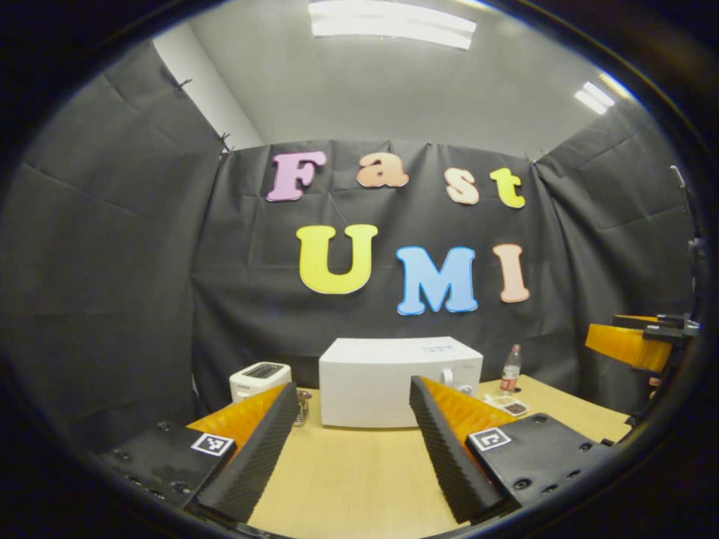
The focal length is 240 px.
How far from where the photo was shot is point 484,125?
189.7 centimetres

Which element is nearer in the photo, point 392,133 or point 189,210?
point 189,210

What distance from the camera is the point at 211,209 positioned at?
102.4 cm

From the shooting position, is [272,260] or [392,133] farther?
[392,133]

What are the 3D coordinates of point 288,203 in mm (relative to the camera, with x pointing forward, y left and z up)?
(1107, 346, 369)

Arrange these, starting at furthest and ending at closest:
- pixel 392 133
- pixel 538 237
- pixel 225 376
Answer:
pixel 392 133 > pixel 538 237 > pixel 225 376

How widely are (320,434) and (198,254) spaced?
1.015 m

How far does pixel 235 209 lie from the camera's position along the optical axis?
1049 mm

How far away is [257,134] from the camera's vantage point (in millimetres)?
2354

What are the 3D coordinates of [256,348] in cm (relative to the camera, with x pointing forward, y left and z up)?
(89.7, 43.3, -38.0)

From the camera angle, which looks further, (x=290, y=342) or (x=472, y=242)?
(x=472, y=242)

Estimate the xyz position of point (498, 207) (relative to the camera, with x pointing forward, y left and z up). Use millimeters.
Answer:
(1120, -766, 386)

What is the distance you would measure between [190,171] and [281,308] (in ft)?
2.901

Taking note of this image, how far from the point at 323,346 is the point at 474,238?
891 millimetres

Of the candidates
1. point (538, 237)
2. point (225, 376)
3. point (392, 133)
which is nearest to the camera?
point (225, 376)

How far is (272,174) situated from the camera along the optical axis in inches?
45.41

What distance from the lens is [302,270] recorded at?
0.992m

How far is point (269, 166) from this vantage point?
1.168 meters

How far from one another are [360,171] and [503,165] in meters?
0.961

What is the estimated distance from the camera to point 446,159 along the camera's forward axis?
122.2 cm

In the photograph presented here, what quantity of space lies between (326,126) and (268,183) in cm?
180.1

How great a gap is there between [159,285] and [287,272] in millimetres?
562

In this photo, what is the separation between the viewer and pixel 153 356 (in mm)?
593
